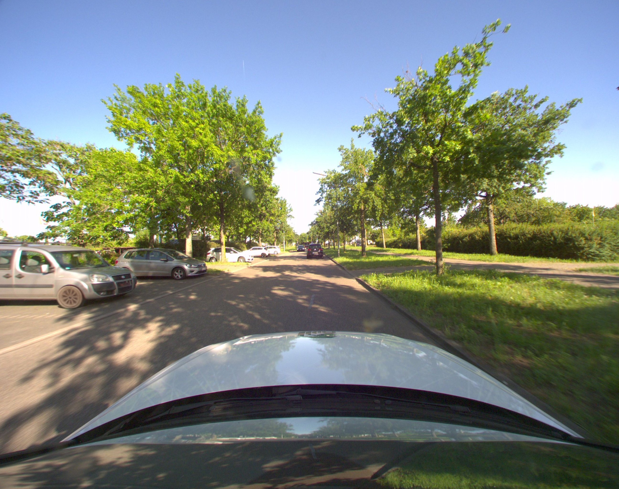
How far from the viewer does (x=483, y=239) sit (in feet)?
65.9

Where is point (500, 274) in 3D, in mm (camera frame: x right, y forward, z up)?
(6341, 7855, -1048)

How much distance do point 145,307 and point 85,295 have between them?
1.77 metres

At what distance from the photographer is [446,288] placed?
6.30 metres

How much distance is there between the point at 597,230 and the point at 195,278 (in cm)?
2117

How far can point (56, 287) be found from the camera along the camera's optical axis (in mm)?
6437

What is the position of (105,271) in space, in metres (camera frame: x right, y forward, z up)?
(-6.24, 6.93, -0.84)

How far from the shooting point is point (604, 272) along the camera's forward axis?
307 inches

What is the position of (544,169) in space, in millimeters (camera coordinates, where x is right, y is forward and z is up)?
(12036, 12099, 3805)

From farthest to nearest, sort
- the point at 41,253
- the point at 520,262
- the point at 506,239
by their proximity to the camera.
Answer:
the point at 506,239, the point at 520,262, the point at 41,253

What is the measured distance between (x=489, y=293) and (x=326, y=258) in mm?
18711

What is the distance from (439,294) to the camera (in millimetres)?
5523

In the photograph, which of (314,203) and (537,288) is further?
(314,203)

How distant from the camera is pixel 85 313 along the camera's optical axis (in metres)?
5.84

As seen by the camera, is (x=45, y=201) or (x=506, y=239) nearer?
(x=45, y=201)

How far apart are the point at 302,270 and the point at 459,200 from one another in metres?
14.9

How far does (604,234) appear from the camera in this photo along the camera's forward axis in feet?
39.8

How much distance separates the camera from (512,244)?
645 inches

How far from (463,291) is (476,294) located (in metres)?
0.45

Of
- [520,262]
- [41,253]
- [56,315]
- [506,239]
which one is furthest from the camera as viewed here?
[506,239]

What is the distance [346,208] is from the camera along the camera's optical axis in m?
24.6

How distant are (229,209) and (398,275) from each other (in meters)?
15.7

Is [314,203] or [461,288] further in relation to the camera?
[314,203]
